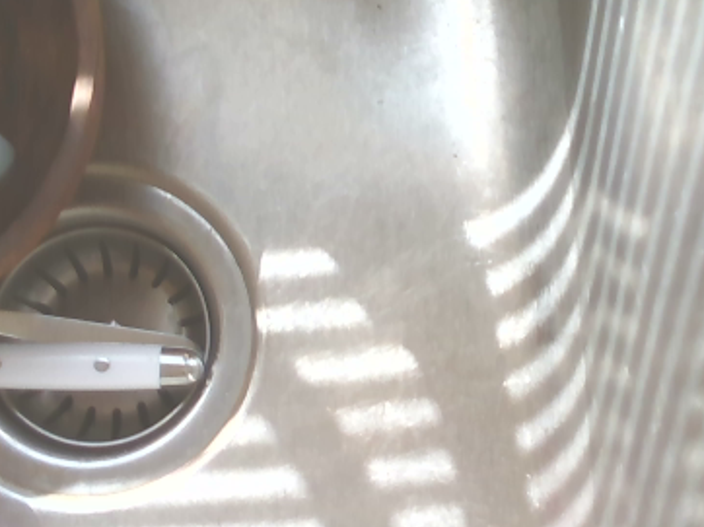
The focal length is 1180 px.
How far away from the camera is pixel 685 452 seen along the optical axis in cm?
29.7

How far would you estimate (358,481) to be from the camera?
40.3 cm

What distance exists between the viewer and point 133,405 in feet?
1.401

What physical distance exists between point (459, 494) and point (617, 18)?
0.168 meters

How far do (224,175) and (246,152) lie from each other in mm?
11

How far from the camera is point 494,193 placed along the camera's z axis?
0.413 metres

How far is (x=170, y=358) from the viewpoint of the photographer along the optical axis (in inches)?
15.99

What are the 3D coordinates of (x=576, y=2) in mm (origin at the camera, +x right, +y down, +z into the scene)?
(72, -84, 380)

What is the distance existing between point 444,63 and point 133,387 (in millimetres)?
156

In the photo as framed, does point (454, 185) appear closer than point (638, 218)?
No

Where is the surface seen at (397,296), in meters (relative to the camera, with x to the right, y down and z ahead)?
(0.016, 0.012, 0.410)

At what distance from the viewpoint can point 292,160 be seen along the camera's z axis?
1.365ft

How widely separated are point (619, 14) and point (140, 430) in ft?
0.715

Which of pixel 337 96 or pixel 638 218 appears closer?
pixel 638 218

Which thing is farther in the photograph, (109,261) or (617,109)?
(109,261)

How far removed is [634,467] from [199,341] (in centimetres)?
16.0

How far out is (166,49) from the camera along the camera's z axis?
0.421 metres

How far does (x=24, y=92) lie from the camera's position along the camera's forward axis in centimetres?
39.5

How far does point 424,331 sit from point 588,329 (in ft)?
0.185

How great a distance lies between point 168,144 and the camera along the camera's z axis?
41.8cm

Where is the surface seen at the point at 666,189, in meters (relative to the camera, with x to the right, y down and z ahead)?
(0.079, -0.019, 0.297)
